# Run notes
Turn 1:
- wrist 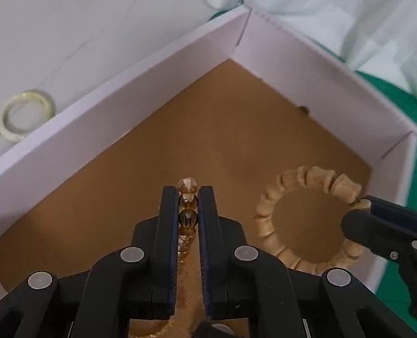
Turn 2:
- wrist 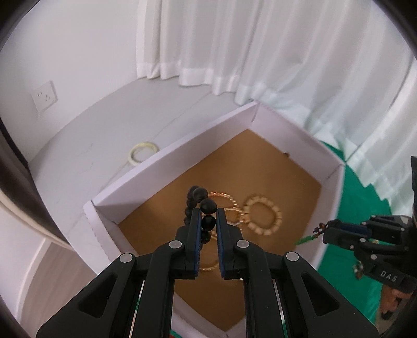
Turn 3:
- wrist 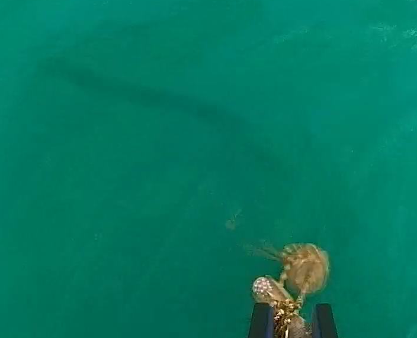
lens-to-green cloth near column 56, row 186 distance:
0.185 metres
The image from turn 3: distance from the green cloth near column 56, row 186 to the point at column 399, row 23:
0.348 metres
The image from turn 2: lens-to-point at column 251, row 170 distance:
0.368 metres
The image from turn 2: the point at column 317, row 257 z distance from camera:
0.177 metres
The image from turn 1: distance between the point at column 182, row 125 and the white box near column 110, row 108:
0.111 metres
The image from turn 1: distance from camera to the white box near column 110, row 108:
0.269 metres
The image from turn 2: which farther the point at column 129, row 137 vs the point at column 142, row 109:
the point at column 142, row 109
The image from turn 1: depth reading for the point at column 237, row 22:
0.365 metres
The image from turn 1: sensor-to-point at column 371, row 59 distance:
0.505 metres
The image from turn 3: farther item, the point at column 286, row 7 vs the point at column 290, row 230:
the point at column 286, row 7
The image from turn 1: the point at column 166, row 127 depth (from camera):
0.355 metres
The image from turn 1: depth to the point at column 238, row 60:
0.439 metres
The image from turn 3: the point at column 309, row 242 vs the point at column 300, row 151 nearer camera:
the point at column 309, row 242
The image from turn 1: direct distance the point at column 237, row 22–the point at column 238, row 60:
0.079 metres
